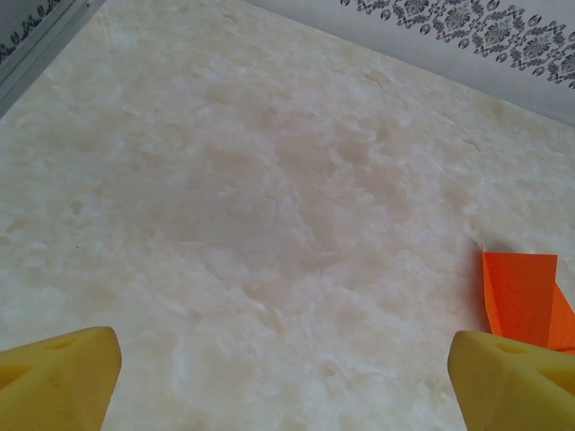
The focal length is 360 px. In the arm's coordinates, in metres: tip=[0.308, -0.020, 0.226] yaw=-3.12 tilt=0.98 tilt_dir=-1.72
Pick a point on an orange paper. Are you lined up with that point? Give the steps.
Orange paper: at (527, 307)
Spot straight below the gripper: (215, 388)
Offset right in the image ~ 0.285 m
Offset up in the image ~ 0.073 m
Image right, in the arm's axes = (cos(yaw), sin(yaw)) = (cos(-3.12), sin(-3.12)) = (-1.000, -0.022)
Image up, in the arm's axes = (-sin(yaw), cos(yaw)) = (0.022, -1.000)
Move = offset right * image right + offset up * image up = 0.285 * (-1.000, -0.022) + 0.073 * (0.022, -1.000) = (-0.283, -0.079) m
Goal = tip + move = (0.308, -0.020) + (-0.283, -0.079) = (0.025, -0.099) m
Length of the move = sqrt((-0.283)**2 + (-0.079)**2) = 0.294 m
Lined up (within 0.02 m)? 0.294 >= 0.02, so no
